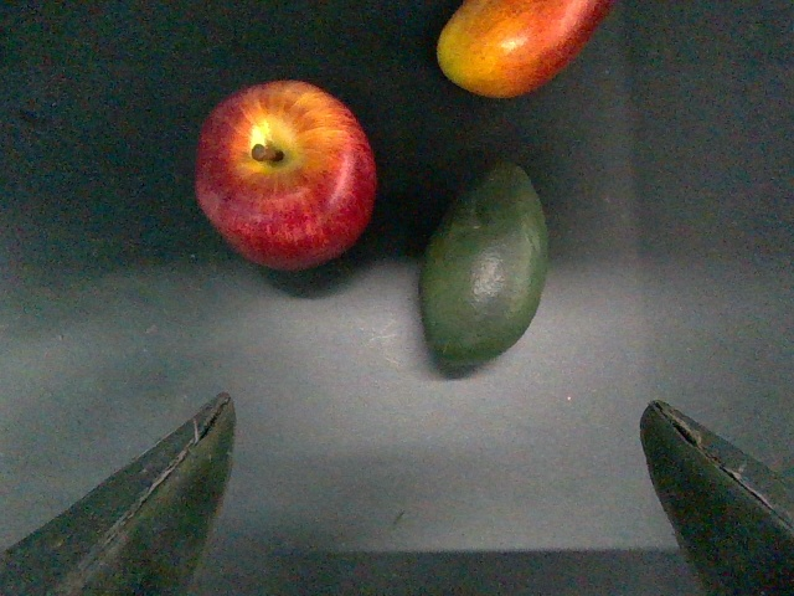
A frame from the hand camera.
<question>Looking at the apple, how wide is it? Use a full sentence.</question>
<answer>From the image, the width of the apple is estimated at 2.9in.</answer>
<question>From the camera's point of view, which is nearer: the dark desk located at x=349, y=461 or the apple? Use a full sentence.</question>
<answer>Measured from the camera, the closer of the dark desk and the apple is the apple.</answer>
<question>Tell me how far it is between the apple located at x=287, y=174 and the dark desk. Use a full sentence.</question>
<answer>The real-world distance between the apple and the dark desk is approximately 5.4in.</answer>
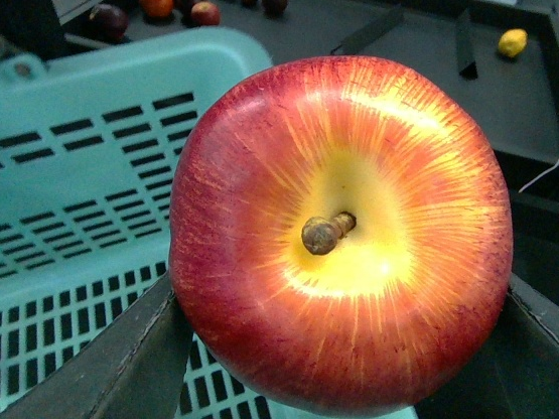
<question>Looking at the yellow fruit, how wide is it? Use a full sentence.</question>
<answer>From the image, the width of the yellow fruit is estimated at 2.8in.</answer>
